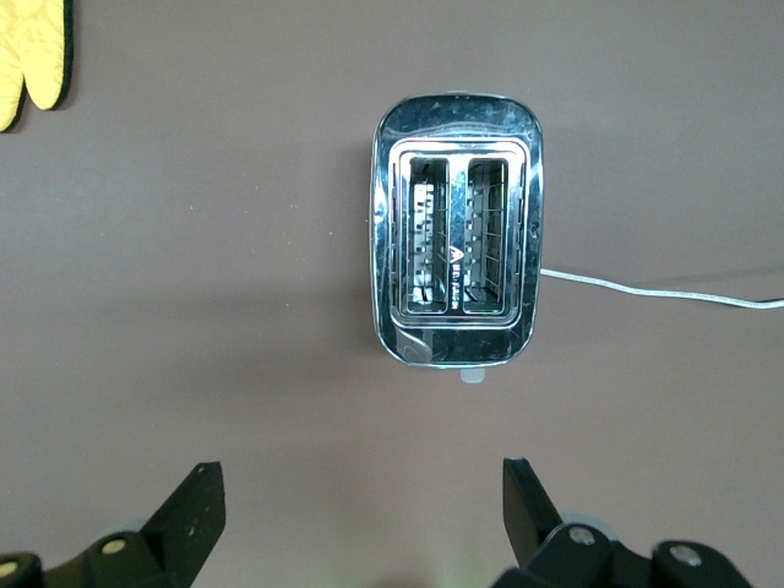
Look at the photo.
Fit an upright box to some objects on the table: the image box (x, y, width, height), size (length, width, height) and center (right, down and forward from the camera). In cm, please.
silver toaster: [370, 93, 173, 289], [26.4, 14.8, 18.3], [6.2, -5.2, 51.2] cm

